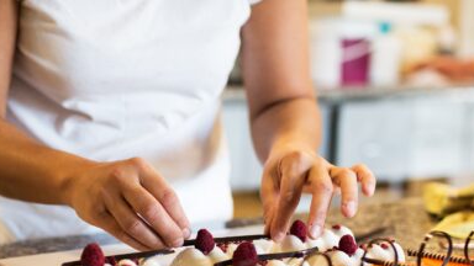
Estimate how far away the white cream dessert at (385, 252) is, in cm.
126.0
